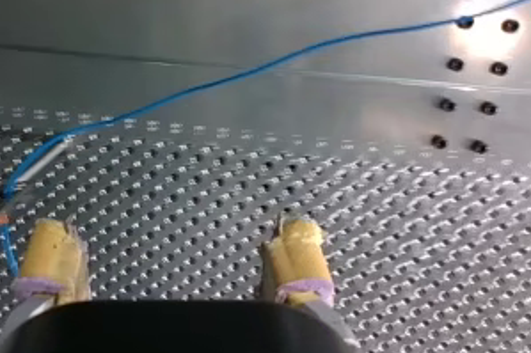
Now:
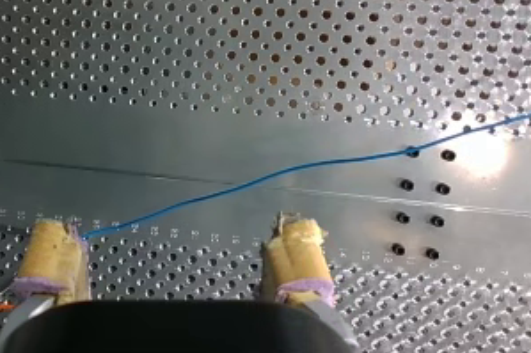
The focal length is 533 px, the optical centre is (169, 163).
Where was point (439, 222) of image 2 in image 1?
[491, 109]
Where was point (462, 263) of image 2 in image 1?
[514, 157]
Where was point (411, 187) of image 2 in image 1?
[460, 66]
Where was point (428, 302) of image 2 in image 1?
[469, 201]
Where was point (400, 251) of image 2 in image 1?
[441, 143]
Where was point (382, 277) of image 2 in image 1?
[418, 174]
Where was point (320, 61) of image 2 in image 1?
out of view
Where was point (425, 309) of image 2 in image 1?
[465, 209]
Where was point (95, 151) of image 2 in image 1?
[75, 31]
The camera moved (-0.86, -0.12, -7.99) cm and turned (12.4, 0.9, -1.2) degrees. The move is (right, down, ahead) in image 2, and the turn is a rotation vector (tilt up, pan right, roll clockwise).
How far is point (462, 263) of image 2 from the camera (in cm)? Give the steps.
Same point in image 1: (514, 157)
Lens distortion: small
With the camera's turn undone = (514, 157) rotated by (-12.4, -0.9, 1.2) degrees = (509, 281)
Disparity in x = 509 - 462 = 47 px
Pixels from centre = 509 - 169 = 340 px
Depth = (focal length * move right - pixels from centre * move ahead) / disparity = (533 * (-0.86) - 340 * (-7.99)) / 47 = (-458.38 - (-2716.6)) / 47 = 2258.22 / 47 = 48.0 cm
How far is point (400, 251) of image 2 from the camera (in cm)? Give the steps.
Same point in image 1: (441, 143)
Lens distortion: small
With the camera's turn undone = (441, 143) rotated by (-12.4, -0.9, 1.2) degrees = (434, 265)
Disparity in x = 434 - 400 = 34 px
Pixels from centre = 434 - 169 = 265 px
Depth = (focal length * move right - pixels from centre * move ahead) / disparity = (533 * (-0.86) - 265 * (-7.99)) / 34 = (-458.38 - (-2117.35)) / 34 = 1658.97 / 34 = 48.8 cm
